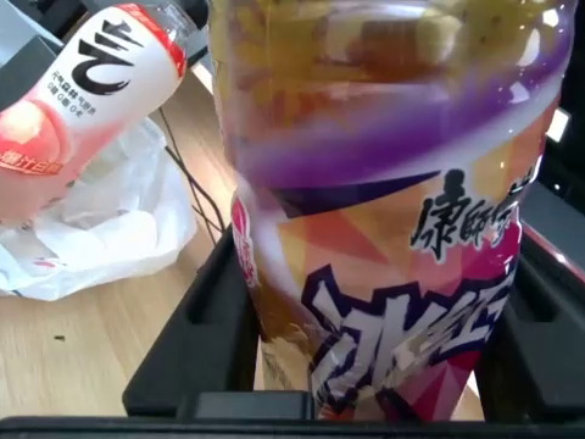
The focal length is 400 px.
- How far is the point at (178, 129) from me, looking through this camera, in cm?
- 73.7 cm
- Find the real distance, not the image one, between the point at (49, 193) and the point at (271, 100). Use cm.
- 29.2 cm
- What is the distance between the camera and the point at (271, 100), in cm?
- 5.8 cm
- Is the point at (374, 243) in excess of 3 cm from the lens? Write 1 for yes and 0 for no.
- 1
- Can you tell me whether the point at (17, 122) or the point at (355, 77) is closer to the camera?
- The point at (355, 77)
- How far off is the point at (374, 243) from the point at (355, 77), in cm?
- 2.5 cm
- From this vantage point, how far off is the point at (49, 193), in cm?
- 29.8 cm
